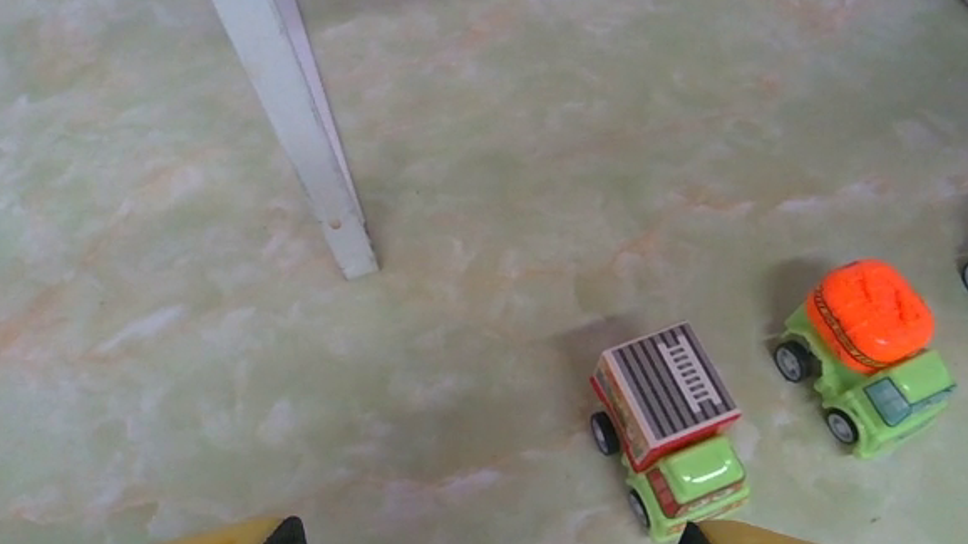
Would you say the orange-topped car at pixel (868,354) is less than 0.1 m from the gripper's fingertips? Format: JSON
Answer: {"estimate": false}
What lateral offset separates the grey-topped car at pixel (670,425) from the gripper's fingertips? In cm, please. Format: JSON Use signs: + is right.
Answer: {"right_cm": 4.4}
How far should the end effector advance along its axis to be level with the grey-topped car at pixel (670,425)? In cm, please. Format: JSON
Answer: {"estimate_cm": 6.1}
